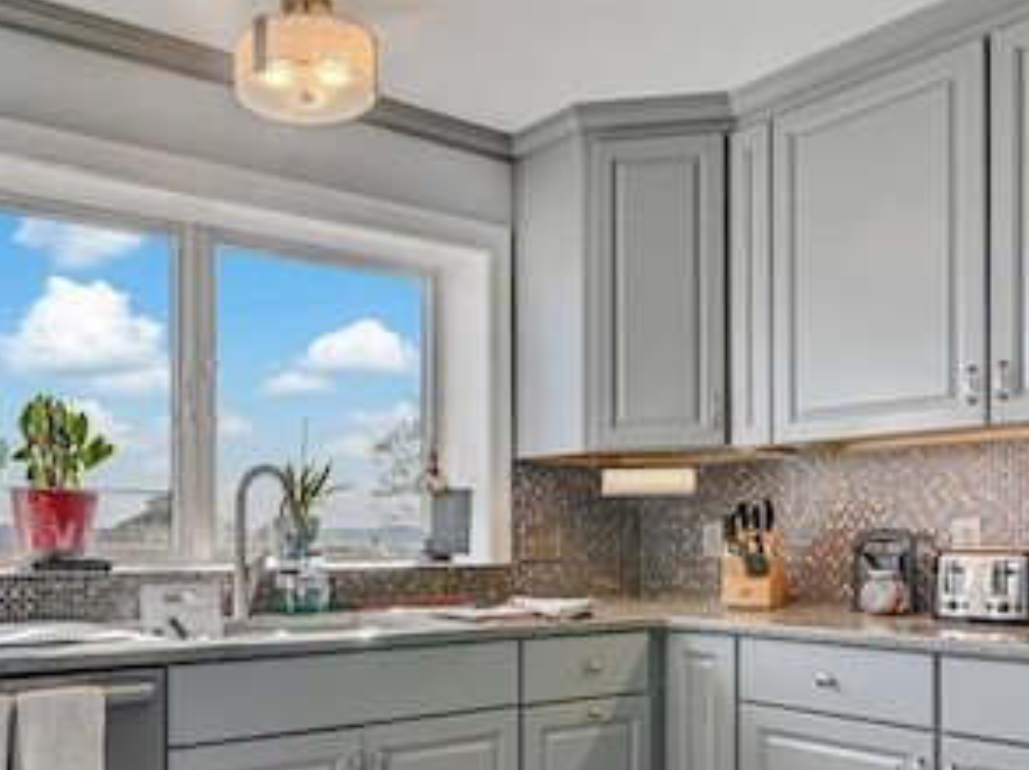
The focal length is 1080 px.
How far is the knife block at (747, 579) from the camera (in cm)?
301.8
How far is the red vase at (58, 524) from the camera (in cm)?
255.3
